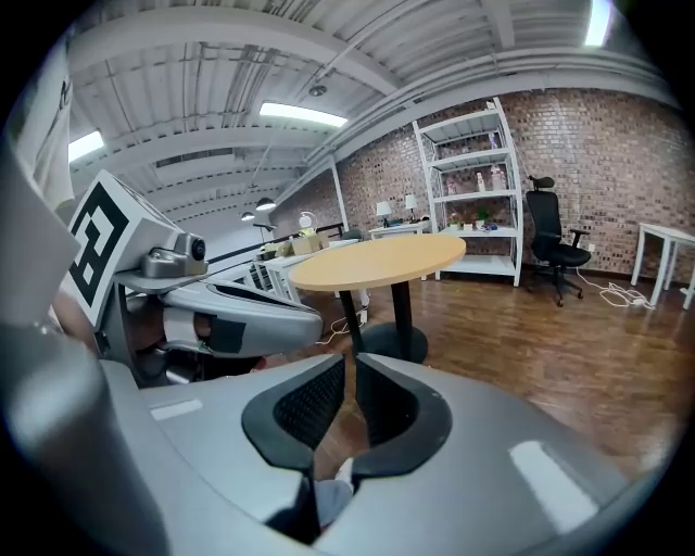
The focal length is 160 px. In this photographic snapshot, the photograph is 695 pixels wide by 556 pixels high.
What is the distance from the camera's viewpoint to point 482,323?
1099mm

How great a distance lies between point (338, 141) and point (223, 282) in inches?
143.49

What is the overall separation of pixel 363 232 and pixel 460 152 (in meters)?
2.360

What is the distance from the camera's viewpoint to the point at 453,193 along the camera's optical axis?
5.768 ft

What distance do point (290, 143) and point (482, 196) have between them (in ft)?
10.648

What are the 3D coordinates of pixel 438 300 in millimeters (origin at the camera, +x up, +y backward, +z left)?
(-284, -1586, -920)

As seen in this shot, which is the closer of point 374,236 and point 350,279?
point 350,279

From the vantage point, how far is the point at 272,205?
3.952m

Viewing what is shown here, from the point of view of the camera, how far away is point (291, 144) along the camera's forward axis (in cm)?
256.5

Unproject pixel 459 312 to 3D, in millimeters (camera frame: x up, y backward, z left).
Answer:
(-358, -1318, -1003)

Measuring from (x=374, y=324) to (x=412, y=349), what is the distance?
0.470 m

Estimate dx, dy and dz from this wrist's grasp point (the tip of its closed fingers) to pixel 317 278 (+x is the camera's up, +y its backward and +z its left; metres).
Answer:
(0.031, -0.541, 0.123)

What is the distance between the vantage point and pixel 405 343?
34.95 inches

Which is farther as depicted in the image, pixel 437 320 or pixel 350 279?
pixel 437 320

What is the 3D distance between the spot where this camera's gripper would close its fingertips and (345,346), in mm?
1296

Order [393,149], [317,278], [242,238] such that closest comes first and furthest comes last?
[317,278]
[393,149]
[242,238]

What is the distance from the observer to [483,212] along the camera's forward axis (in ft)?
5.051

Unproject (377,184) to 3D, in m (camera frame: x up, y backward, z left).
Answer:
(1.690, -2.866, -0.514)

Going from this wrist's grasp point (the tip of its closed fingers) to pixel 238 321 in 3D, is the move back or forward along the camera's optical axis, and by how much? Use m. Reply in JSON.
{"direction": "back", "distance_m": 0.023}

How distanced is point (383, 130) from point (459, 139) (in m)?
1.328

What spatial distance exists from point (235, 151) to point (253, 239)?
3.779 m

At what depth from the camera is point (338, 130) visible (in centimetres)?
233.3

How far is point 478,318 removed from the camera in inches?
45.70

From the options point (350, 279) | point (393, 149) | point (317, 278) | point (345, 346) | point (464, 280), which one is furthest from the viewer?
point (393, 149)

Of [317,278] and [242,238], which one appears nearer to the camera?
[317,278]

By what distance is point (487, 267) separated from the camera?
1616mm

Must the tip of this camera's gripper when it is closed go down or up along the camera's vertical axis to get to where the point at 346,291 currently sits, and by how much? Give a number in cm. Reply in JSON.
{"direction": "down", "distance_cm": 6.8}
